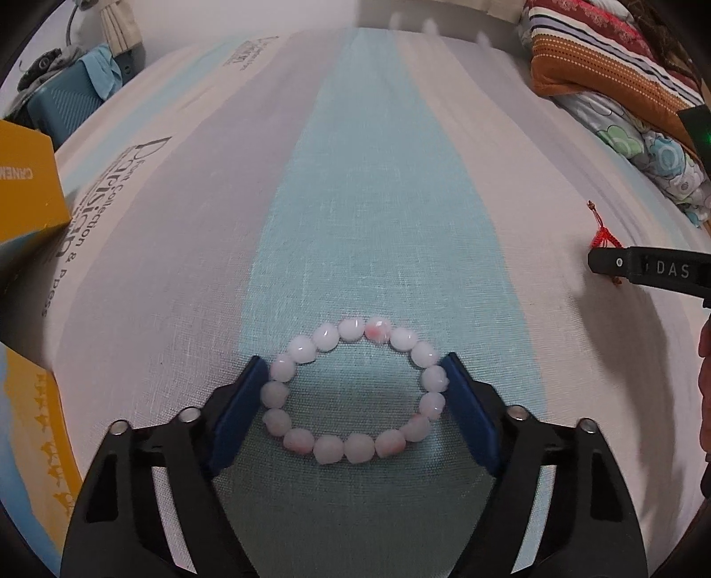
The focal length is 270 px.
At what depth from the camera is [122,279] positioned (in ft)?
0.437

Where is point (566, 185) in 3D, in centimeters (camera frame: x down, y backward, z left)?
(-11.4, -21.0, -22.9)

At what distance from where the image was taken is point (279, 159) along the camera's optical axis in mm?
197

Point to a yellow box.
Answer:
(27, 191)

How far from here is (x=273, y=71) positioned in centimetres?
36.3

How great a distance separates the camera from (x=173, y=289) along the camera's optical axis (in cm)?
13.1

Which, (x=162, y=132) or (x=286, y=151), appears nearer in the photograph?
(x=286, y=151)

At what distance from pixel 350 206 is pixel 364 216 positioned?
0.47 inches

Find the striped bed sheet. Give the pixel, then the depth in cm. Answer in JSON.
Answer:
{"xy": [377, 199], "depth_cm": 17.1}

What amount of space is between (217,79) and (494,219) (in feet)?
1.838

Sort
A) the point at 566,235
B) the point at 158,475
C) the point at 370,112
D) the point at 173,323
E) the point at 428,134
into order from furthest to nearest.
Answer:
1. the point at 370,112
2. the point at 428,134
3. the point at 566,235
4. the point at 173,323
5. the point at 158,475

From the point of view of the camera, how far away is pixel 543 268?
0.482ft

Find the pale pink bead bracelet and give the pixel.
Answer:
(355, 391)

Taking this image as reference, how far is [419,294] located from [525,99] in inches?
22.73

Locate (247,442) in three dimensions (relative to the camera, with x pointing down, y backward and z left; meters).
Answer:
(0.062, -0.094, 0.044)

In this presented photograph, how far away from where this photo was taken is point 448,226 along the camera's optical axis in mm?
161

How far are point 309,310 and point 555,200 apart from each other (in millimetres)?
236

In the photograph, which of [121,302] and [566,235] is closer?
[121,302]

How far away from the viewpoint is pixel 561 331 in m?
0.124

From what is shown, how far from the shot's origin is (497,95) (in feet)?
1.165
